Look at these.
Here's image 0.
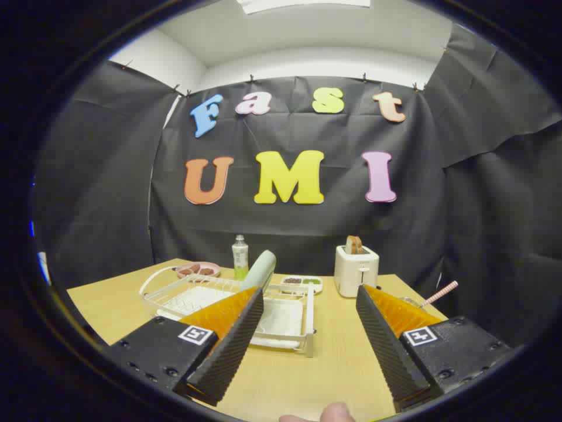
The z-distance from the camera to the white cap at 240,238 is 27.5 inches.
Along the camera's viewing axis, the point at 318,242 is 34.6 inches out.
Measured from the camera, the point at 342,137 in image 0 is 35.9 inches away.
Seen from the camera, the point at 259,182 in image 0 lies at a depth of 37.2 inches.
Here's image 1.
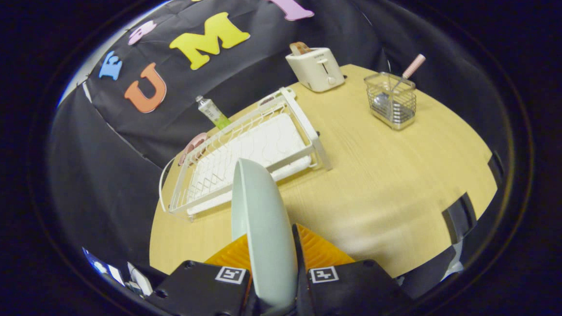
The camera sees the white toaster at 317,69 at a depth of 15.7 inches.
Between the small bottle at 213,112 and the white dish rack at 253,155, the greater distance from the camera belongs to the small bottle.
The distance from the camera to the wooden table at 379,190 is 7.3 inches.
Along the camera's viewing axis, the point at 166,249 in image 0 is 38.6 inches out.
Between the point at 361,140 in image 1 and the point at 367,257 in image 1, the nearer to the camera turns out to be the point at 367,257 in image 1.
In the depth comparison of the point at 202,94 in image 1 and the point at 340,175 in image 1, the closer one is the point at 340,175 in image 1.
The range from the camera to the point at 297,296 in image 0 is 21.4 inches.
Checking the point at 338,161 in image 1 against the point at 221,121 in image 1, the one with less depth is the point at 338,161 in image 1.
